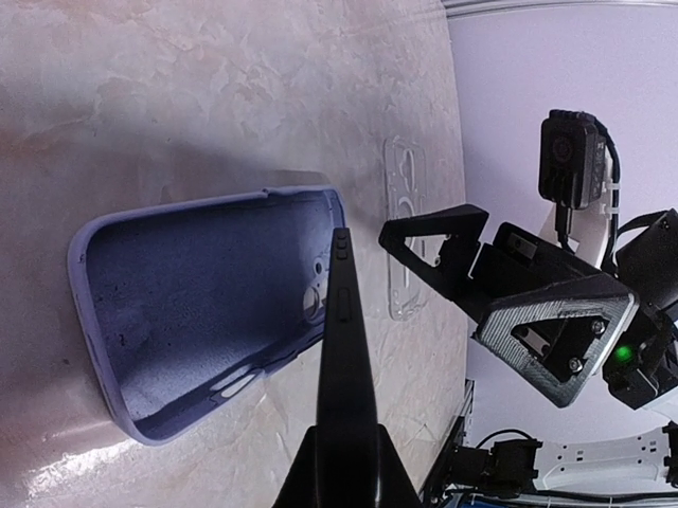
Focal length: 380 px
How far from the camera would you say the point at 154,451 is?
That's 11.2 cm.

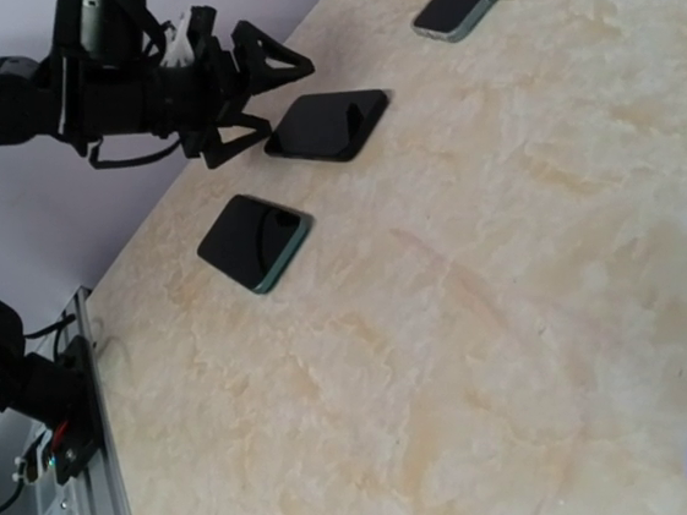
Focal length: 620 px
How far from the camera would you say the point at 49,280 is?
That's 77.4 cm.

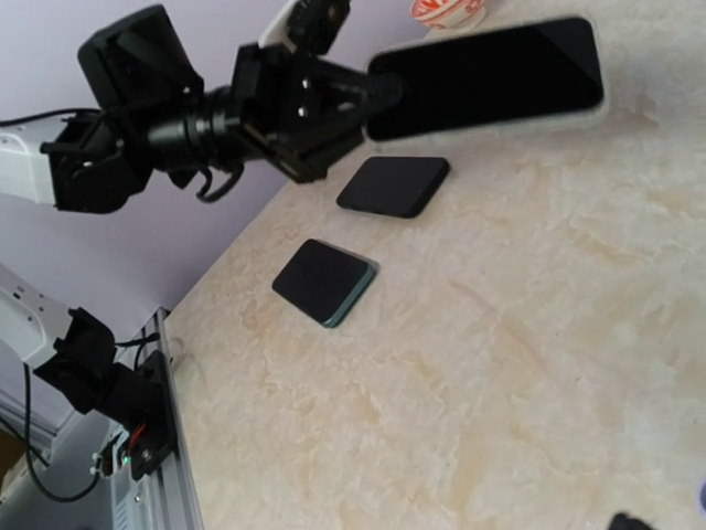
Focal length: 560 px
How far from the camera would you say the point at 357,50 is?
That's 78.8 cm.

